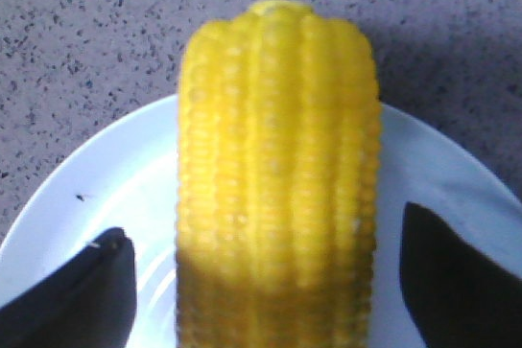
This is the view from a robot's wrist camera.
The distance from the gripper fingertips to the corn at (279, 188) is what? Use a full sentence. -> The gap between the jaw tips and the corn at (279, 188) is about 0.028m.
